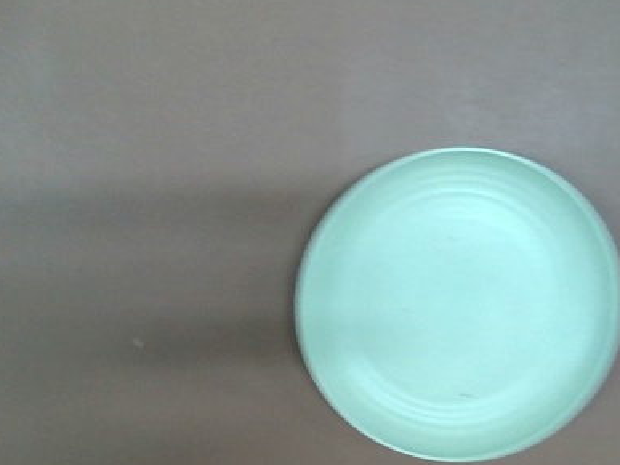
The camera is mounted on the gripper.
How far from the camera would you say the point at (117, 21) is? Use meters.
0.446 m

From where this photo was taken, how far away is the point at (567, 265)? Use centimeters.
41.8 cm

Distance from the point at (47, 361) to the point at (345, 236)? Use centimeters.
24.6 cm

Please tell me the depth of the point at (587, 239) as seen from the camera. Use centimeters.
41.0 cm

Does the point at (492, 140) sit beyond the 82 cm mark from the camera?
No

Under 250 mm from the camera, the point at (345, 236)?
No

